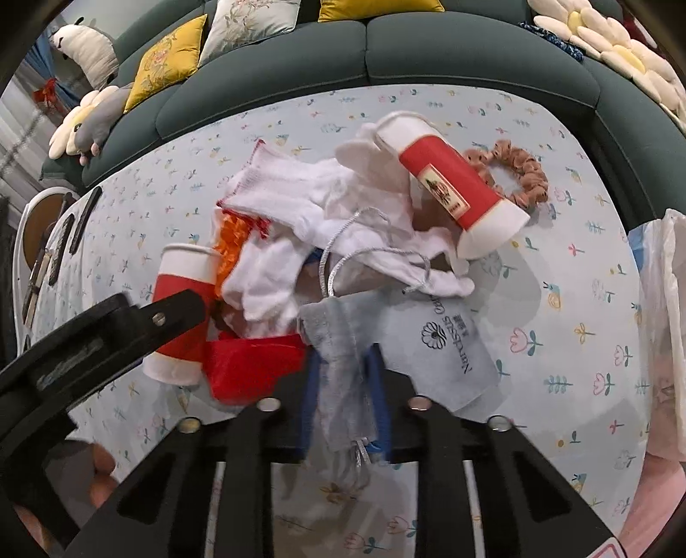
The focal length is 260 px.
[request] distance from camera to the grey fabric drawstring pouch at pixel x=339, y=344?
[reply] 11.5 centimetres.
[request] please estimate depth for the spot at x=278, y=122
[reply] 25.7 centimetres.
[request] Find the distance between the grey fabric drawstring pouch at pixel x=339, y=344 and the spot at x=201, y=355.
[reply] 9.0 centimetres.
